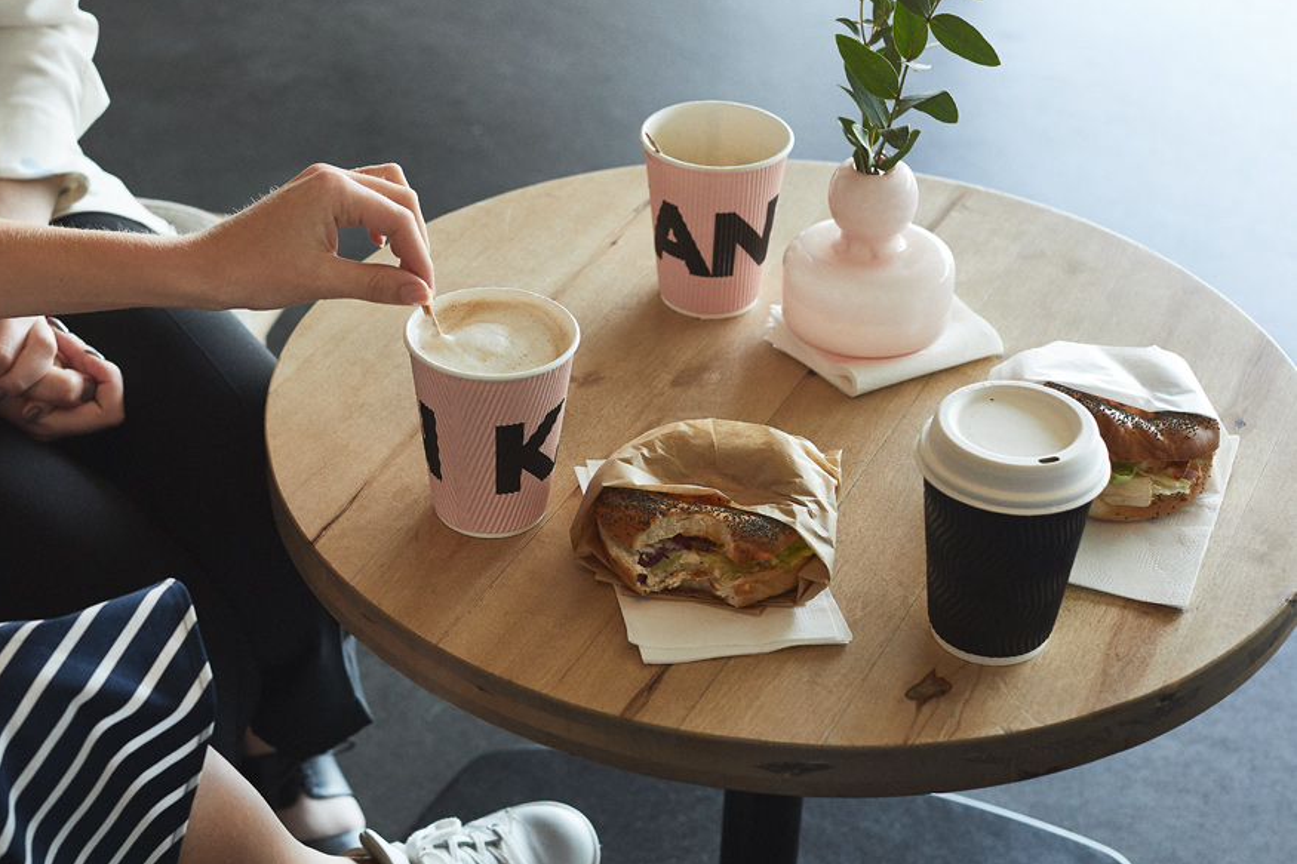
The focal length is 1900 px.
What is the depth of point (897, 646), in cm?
93.9
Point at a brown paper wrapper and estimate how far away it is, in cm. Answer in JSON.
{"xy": [731, 482], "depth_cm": 96.6}
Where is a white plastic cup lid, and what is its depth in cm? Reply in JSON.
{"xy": [1014, 449], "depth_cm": 86.2}
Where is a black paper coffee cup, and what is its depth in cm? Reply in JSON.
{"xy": [1005, 513], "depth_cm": 85.7}
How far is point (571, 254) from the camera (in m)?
1.249
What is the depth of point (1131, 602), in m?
0.950
